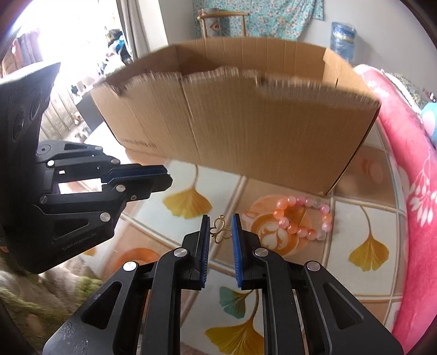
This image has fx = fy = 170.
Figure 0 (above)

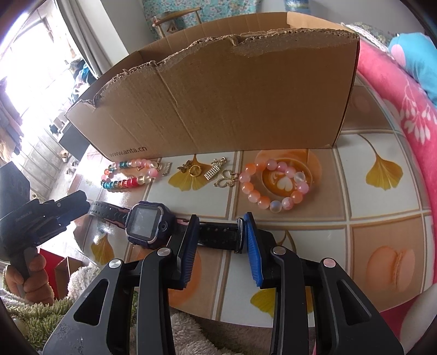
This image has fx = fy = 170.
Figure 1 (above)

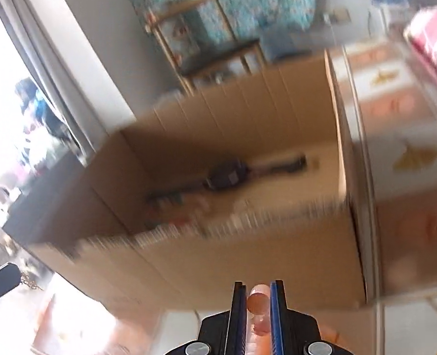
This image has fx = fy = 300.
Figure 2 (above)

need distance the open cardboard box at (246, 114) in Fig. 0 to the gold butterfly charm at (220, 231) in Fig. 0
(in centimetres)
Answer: 9.9 cm
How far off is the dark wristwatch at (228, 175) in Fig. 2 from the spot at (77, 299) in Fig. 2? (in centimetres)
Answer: 26.0 cm
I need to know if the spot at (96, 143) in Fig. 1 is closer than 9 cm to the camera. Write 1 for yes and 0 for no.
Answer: 0
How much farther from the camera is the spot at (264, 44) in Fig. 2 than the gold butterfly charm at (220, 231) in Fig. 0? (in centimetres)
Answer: 147.2 cm
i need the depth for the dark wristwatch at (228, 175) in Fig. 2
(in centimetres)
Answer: 35.4 cm
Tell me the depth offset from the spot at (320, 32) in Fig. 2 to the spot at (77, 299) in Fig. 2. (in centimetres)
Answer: -129.9 cm
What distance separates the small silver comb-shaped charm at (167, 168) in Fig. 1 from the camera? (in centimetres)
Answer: 17.4 cm
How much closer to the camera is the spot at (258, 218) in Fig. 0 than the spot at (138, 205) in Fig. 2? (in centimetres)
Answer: 26.8 cm
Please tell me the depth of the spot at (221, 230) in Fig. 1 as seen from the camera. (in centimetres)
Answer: 11.8 cm
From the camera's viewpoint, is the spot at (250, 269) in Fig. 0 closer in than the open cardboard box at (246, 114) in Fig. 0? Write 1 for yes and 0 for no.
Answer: 1
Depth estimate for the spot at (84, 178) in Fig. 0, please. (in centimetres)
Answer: 10.8 cm
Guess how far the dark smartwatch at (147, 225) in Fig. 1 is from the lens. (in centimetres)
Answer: 12.6 cm
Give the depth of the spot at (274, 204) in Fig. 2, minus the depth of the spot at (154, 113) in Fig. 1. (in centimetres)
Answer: 17.6 cm
